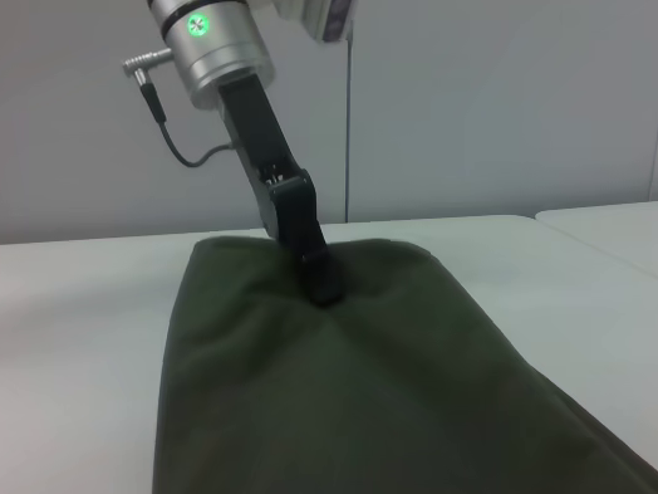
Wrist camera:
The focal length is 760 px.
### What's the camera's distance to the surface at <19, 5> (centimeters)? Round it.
69

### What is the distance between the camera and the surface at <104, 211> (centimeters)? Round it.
77

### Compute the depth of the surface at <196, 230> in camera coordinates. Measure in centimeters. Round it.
79

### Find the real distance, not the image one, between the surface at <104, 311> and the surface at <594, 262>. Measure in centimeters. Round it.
43

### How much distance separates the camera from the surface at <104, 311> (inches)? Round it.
23

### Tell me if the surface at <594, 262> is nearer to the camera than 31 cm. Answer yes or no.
No

